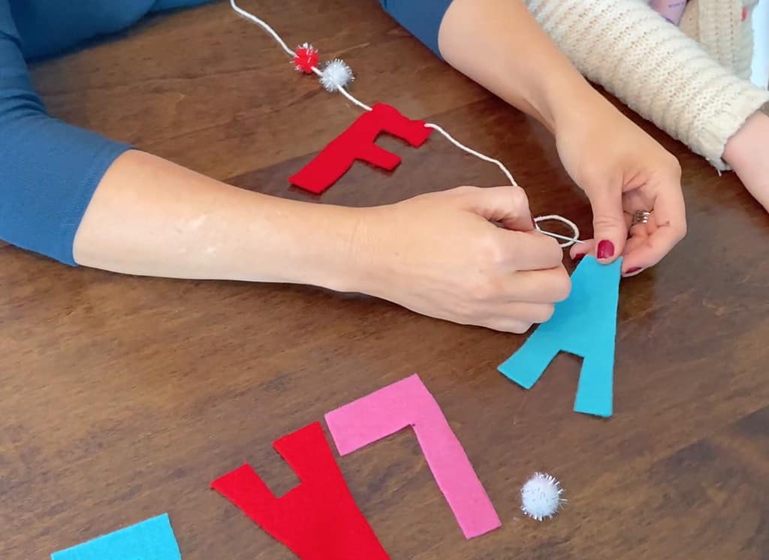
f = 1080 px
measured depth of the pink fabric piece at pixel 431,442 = 46.0 cm
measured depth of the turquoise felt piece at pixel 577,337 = 49.5 cm
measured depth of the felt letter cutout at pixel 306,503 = 44.3 cm
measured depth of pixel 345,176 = 55.6 cm
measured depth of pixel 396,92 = 60.2 cm
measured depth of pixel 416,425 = 46.5 cm
